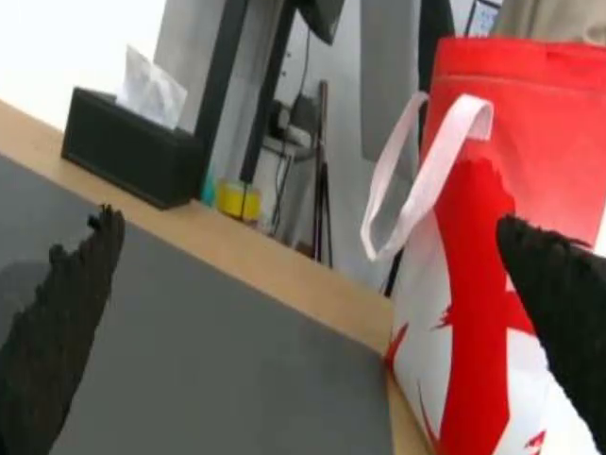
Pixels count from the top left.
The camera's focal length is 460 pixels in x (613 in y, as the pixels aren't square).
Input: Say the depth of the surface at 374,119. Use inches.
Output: About 80.0 in.
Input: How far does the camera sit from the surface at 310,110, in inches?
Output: About 108.1 in.
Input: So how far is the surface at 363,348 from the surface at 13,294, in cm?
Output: About 54.5 cm.
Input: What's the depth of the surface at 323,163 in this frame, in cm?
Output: About 286.8 cm.
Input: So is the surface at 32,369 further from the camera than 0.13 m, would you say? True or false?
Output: False.
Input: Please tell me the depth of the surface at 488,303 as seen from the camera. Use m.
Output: About 0.347 m.
